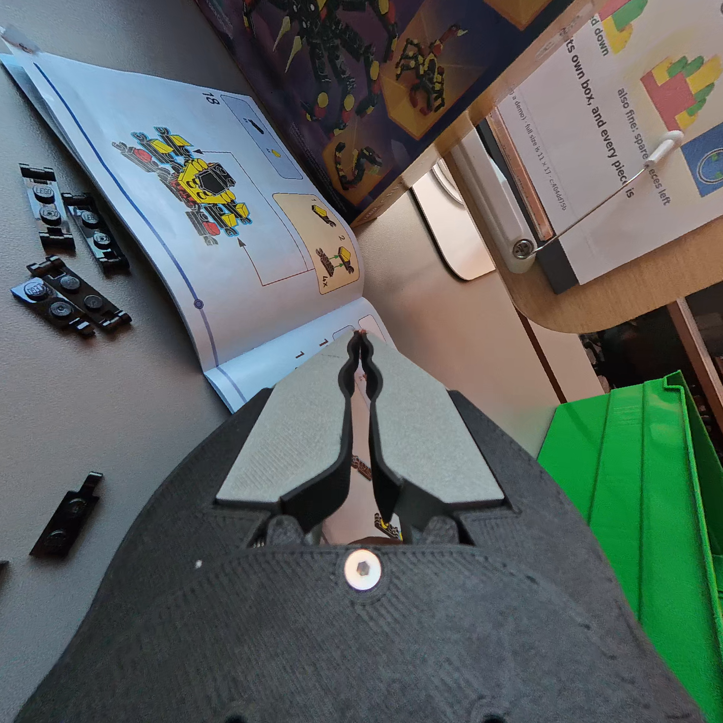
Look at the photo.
Query: How much farther from the viewer is the spot at pixel (474, 207) than the spot at pixel (57, 95)?
A. 9.6 cm
B. 18.9 cm
C. 26.6 cm
D. 13.5 cm
Result: A. 9.6 cm
Query: Camera-to-spot at pixel (505, 27) range?
A. 10.9 cm
B. 7.4 cm
Result: A. 10.9 cm
Query: Depth to the spot at pixel (708, 235), please.
A. 17.7 cm
B. 25.4 cm
Result: A. 17.7 cm
Query: Check whether the distance from the camera to the spot at pixel (258, 539) is below 9 cm.
A. No
B. Yes
Result: B. Yes
Query: Determine whether the spot at pixel (584, 182) is positioned at a distance of less than 38 cm from the camera.
A. Yes
B. No
Result: A. Yes
